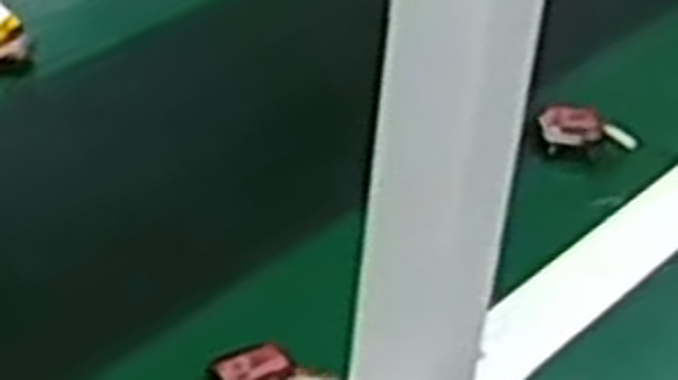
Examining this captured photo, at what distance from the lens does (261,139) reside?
1071 millimetres

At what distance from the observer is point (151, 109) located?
1.089 m

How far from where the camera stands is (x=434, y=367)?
0.638m

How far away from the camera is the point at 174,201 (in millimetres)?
1105

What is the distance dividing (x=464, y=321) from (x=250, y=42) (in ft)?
1.489

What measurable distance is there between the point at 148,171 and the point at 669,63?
43.2 cm

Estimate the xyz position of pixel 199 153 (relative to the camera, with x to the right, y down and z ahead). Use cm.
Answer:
(-9.5, -2.5, 109.0)

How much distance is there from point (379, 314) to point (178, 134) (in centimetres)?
48.3

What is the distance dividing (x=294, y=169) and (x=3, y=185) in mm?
223

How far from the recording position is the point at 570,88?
134.2 cm

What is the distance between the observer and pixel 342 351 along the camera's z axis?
26.33 inches

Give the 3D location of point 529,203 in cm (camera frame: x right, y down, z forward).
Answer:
(9.8, 0.7, 82.3)

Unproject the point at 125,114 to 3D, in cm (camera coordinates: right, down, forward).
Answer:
(-14.6, -5.2, 109.6)

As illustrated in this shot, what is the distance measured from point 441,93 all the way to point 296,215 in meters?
0.523

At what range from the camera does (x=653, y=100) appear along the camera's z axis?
4.227 ft

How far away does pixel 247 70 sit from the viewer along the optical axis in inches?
41.60

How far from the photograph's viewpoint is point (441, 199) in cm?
58.8
